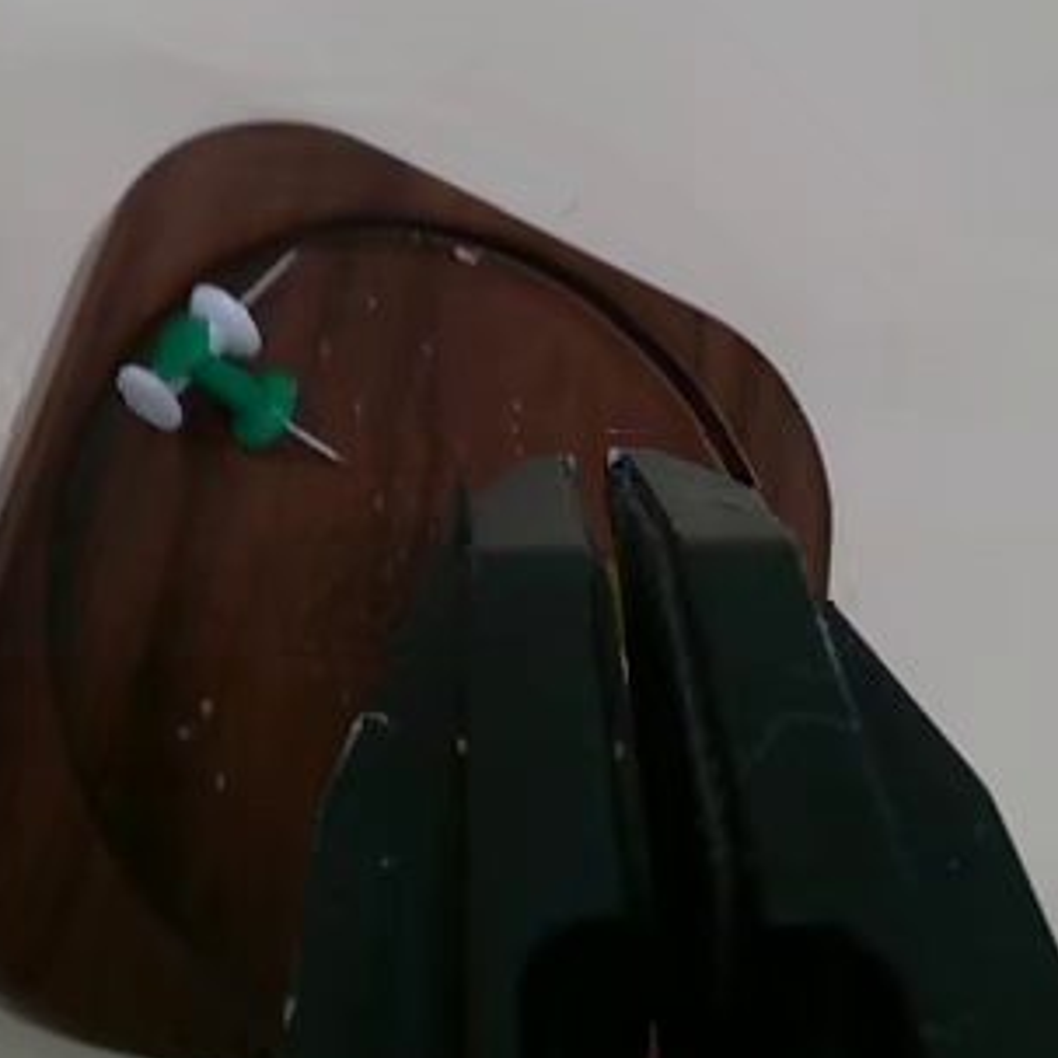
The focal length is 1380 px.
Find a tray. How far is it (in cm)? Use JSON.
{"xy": [68, 728], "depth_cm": 11.7}
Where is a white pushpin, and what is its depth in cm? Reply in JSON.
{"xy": [155, 396], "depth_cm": 12.8}
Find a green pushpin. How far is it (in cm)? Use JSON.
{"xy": [235, 392], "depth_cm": 13.3}
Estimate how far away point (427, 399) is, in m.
0.149
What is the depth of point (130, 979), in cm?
11.4
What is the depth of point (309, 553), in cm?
13.6
